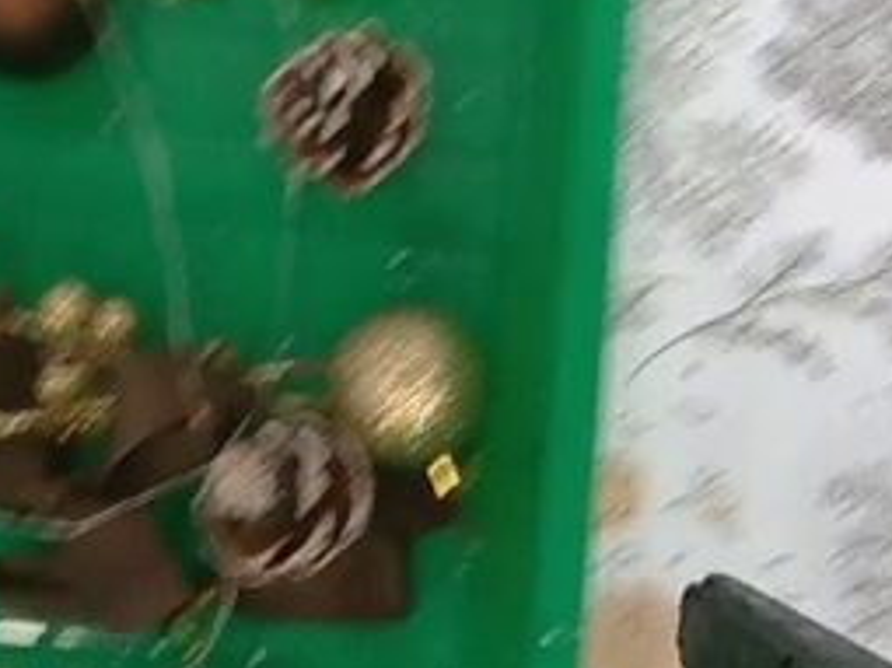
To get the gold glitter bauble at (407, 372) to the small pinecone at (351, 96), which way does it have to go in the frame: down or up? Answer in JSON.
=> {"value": "up"}
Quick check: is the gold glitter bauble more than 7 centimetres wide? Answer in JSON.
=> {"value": false}
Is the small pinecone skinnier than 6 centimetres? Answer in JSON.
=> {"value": true}
